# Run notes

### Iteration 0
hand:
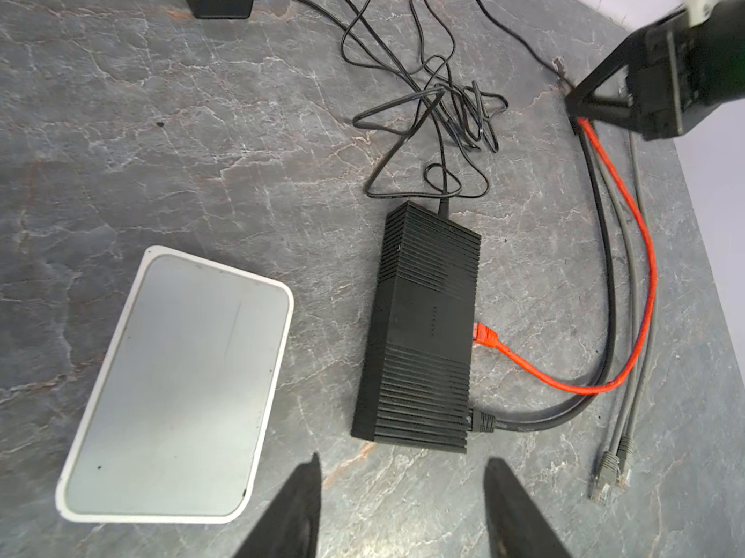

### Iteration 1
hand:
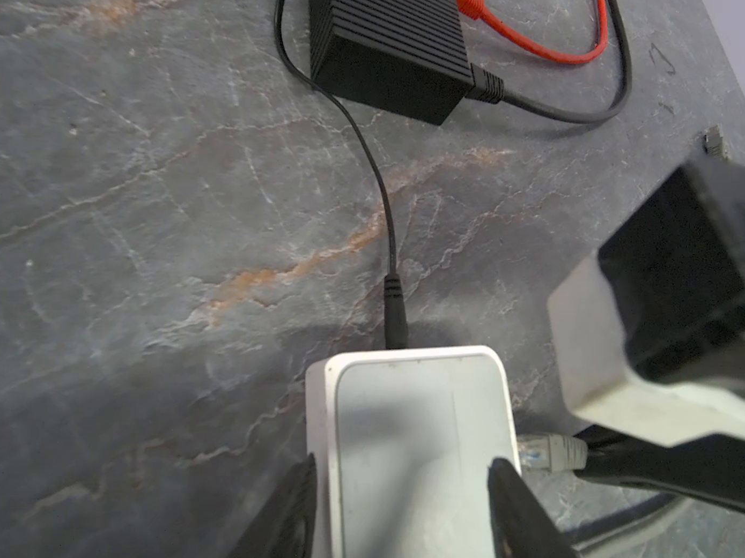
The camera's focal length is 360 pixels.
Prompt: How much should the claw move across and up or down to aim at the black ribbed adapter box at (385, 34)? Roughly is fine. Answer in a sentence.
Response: The planar move that aligns the end effector with the black ribbed adapter box at (385, 34) is 0 cm to the left and 10 cm up.

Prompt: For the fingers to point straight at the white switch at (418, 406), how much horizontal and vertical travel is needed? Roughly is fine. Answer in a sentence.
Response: Relative to where the gripper currently aims, the white switch at (418, 406) lies 1 cm to the right and 0 cm up.

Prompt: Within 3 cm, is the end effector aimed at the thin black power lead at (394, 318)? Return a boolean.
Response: true

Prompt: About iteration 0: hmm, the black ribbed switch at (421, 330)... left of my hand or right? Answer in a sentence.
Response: The lateral correction needed for the black ribbed switch at (421, 330) is to the right.

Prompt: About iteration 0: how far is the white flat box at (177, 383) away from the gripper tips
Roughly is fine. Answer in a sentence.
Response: The distance separating the white flat box at (177, 383) from the fingertips is 11 cm.

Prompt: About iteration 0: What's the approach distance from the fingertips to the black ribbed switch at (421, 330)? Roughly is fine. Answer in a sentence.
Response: The fingertips would draw level with the black ribbed switch at (421, 330) after a forward move of 12 cm.

